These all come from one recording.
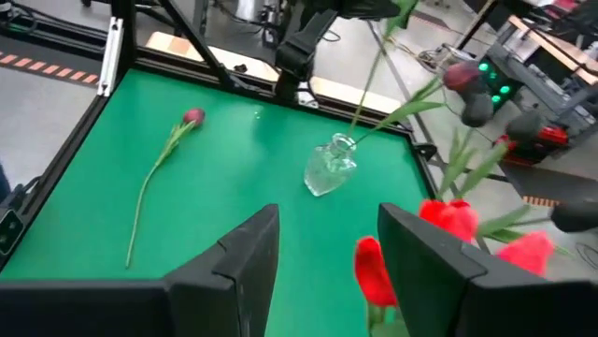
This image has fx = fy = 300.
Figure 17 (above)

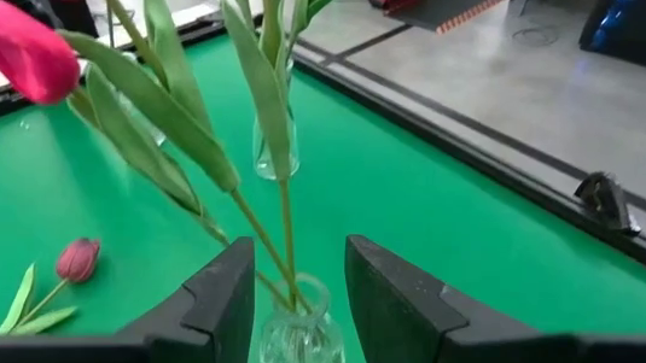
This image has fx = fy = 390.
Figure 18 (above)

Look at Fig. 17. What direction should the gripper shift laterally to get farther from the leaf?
left
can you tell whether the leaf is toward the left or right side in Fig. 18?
left
